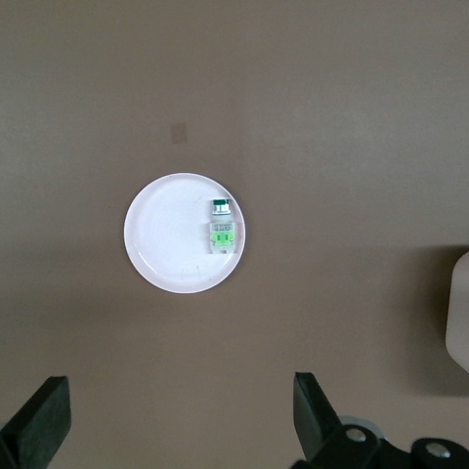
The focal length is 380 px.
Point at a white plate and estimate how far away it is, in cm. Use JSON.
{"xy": [169, 215], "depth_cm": 58.7}
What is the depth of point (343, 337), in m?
0.618
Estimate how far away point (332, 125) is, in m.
0.569
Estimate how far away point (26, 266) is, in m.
0.597
